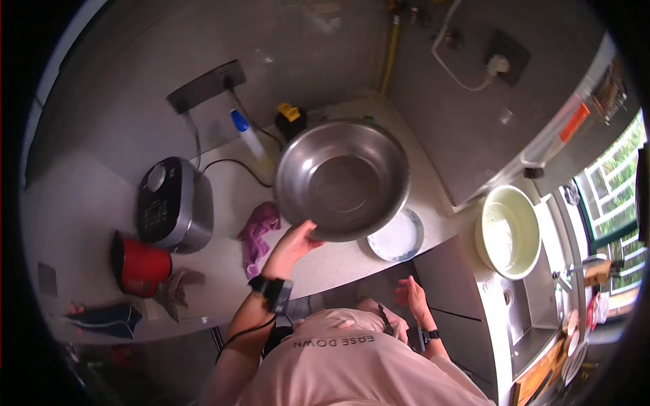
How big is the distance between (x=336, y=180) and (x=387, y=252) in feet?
0.861

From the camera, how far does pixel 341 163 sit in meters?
0.614

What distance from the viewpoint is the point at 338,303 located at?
3.887 feet

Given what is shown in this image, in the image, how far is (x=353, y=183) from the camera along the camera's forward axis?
0.588 metres

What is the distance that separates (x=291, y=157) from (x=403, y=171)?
28.8cm

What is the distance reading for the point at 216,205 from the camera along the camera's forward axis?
2.170ft

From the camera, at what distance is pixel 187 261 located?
1.877 feet

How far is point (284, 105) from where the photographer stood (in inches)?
21.69

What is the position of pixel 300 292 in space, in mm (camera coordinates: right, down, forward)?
(-103, 287, 563)

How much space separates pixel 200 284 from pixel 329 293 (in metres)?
0.808

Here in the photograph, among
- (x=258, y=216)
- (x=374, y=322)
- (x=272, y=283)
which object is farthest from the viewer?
(x=258, y=216)

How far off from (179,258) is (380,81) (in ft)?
3.198

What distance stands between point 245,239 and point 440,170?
0.686 m

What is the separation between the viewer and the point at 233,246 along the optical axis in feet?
2.073

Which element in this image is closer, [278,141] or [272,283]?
[272,283]

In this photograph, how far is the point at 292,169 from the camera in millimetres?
545

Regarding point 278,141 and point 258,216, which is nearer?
point 258,216

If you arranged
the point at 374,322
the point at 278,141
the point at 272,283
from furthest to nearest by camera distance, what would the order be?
1. the point at 278,141
2. the point at 374,322
3. the point at 272,283

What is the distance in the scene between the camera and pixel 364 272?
0.583m

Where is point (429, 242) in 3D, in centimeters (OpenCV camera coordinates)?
(29.9, 14.6, 59.9)

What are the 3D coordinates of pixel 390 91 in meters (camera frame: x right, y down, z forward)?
(0.201, -0.381, 0.674)

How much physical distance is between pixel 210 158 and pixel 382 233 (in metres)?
0.694
